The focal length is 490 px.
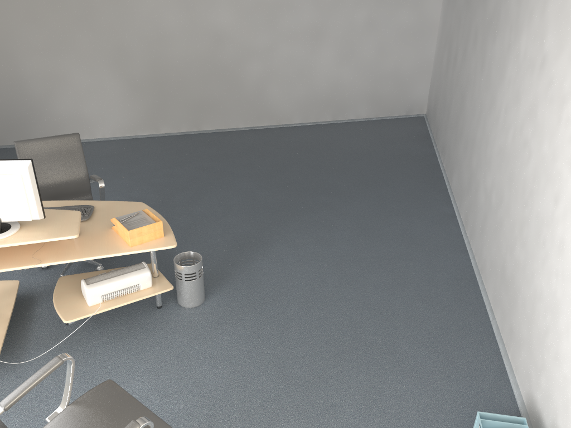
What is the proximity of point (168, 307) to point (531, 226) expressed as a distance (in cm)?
256

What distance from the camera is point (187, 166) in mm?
6282

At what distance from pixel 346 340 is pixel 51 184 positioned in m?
2.63

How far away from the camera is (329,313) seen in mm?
3683

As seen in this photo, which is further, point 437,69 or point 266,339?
point 437,69

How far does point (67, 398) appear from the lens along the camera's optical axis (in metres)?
2.20

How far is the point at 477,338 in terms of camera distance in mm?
3463

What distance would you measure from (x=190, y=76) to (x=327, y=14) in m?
2.23

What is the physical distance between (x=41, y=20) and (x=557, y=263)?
21.1 feet

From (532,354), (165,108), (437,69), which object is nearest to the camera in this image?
(532,354)

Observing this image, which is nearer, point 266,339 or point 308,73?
point 266,339

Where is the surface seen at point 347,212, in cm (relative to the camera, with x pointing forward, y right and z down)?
(519, 65, -1)

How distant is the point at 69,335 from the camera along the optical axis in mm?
3158

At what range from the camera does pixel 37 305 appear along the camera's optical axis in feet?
12.2

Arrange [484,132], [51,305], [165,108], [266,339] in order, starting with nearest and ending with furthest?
[266,339]
[51,305]
[484,132]
[165,108]

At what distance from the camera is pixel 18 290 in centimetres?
388

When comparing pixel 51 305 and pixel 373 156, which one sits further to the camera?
pixel 373 156

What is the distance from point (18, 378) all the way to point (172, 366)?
3.07ft

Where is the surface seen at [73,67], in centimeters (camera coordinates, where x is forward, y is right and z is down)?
(661, -284, -197)

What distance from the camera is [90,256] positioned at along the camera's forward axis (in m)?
2.97

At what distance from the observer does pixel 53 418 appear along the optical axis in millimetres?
2180

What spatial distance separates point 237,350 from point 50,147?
2.23 meters

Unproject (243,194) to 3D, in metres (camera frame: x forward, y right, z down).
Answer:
(5.55, -0.47, -0.22)
